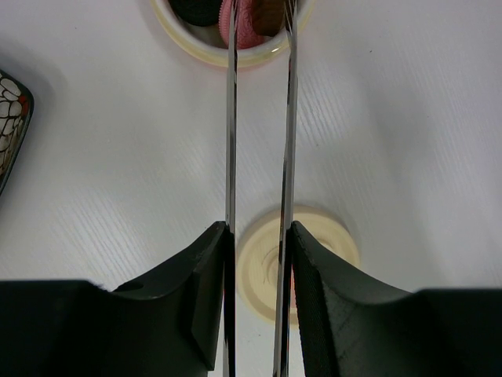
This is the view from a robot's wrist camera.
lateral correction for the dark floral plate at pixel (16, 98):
left by 0.177 m
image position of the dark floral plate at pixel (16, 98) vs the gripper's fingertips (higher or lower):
higher
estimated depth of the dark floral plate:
0.223 m
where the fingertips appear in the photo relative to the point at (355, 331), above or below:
above
